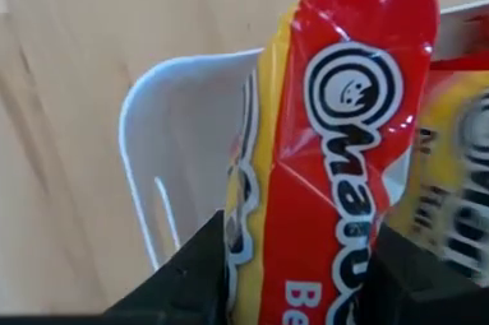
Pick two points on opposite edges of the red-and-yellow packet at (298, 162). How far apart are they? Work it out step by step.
Actual size ≈ 2.5 cm
Edges: (237, 148), (389, 184)
Size in the image = √((389 − 237)² + (184 − 148)²) = 156 px
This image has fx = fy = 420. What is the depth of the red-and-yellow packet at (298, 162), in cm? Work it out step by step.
Distance from the camera = focal length × actual size / size in the image = 420 × 2.5 / 156 = 6.7 cm
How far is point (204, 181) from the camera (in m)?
0.21
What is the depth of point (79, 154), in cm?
20.6
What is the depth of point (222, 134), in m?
0.21
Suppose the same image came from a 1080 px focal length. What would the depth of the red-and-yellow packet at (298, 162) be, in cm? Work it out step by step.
Distance from the camera = focal length × actual size / size in the image = 1080 × 2.5 / 156 = 17.3 cm
